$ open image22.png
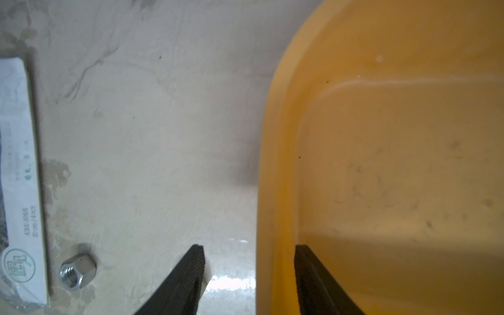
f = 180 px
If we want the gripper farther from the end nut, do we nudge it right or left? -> right
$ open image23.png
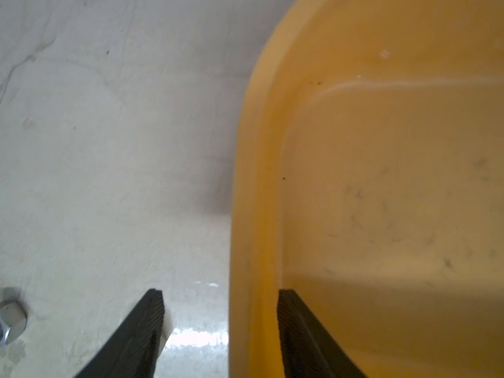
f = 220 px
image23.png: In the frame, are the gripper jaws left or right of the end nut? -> right
